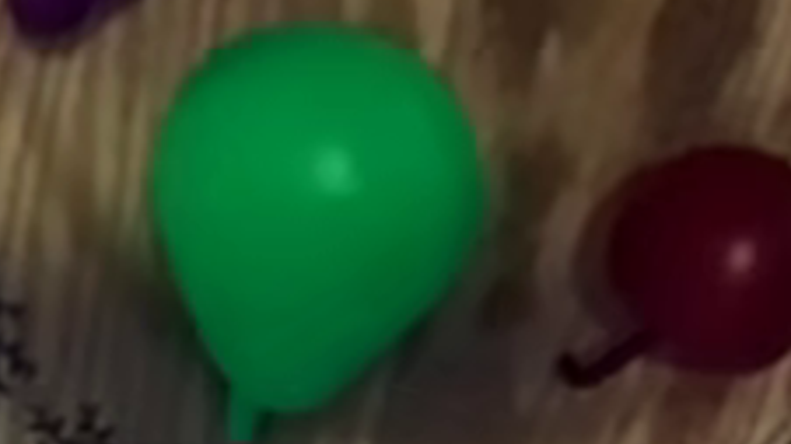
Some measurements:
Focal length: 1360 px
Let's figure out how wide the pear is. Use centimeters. 6.8 centimeters
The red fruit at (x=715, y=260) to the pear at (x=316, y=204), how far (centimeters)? 8.6 centimeters
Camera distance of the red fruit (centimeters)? 27.6 centimeters
